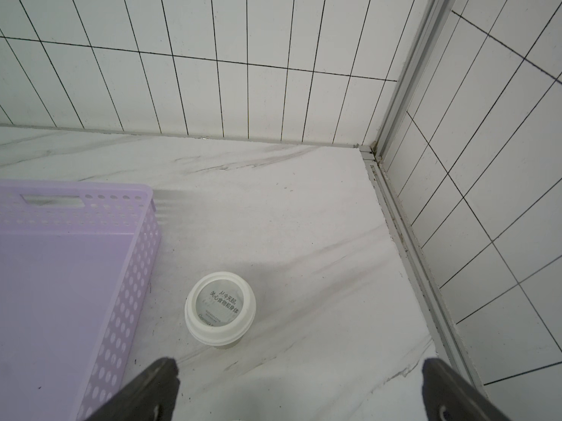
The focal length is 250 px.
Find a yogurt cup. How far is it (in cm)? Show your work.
Pixel: (220, 309)
Edge pixels: (191, 290), (248, 328)
Span in the image = sqrt((248 - 191)^2 + (328 - 290)^2) = 69 px
Real span ≈ 7.0 cm
Depth = focal length * real span / span in the image = 250 * 7.0 / 69 = 25.4 cm
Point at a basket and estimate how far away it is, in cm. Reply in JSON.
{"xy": [50, 248], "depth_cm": 34.8}
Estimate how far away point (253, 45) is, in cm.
47.2
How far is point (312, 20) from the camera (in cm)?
45.2
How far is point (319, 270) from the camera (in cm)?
38.8
